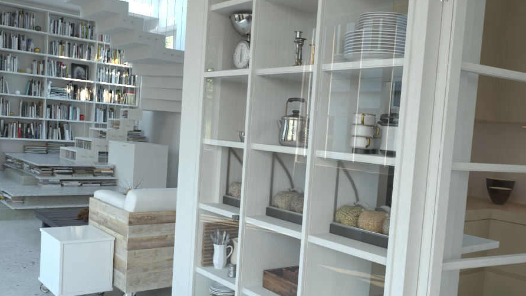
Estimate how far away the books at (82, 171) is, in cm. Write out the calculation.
Endpoints: (72, 171), (92, 171)
True span ≈ 29.6 cm
Span in the image = 92 - 72 = 20 px
Focal length ≈ 520 px
Distance from the camera = focal length * true span / span in the image = 520 * 29.6 / 20 = 769.6 cm
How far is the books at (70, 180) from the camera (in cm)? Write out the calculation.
Endpoints: (60, 180), (78, 180)
True span ≈ 26.7 cm
Span in the image = 78 - 60 = 18 px
Distance from the camera = focal length * true span / span in the image = 520 * 26.7 / 18 = 771.3 cm
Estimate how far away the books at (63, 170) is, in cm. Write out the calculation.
Endpoints: (53, 170), (71, 170)
True span ≈ 26.2 cm
Span in the image = 71 - 53 = 18 px
Distance from the camera = focal length * true span / span in the image = 520 * 26.2 / 18 = 756.9 cm
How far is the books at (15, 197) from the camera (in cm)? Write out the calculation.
Endpoints: (2, 194), (22, 198)
True span ≈ 26.8 cm
Span in the image = sqrt((22 - 2)^2 + (198 - 194)^2) = 20 px
Distance from the camera = focal length * true span / span in the image = 520 * 26.8 / 20 = 696.8 cm
